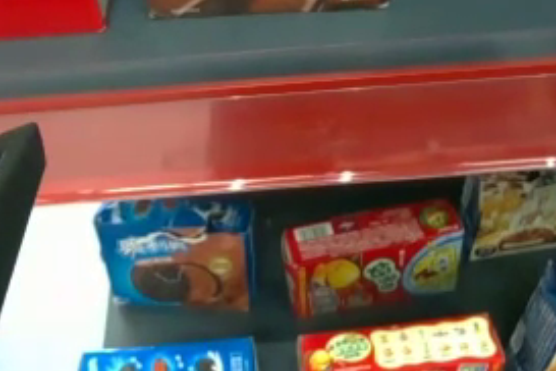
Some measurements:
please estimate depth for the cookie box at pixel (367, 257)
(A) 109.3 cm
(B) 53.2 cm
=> B
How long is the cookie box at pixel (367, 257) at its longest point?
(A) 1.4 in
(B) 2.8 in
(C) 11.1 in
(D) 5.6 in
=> D
